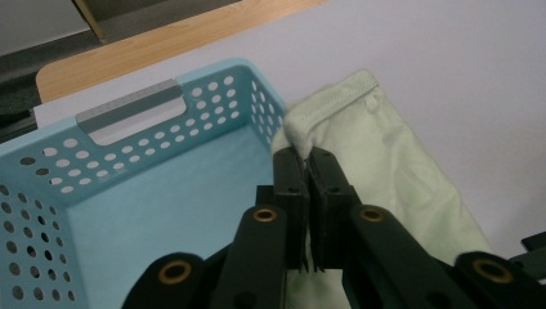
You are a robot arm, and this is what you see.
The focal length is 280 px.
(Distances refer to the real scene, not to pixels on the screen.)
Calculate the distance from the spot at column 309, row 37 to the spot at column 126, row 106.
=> Around 26.8cm
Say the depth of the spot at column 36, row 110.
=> Around 31.2cm
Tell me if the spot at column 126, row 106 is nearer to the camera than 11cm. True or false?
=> False
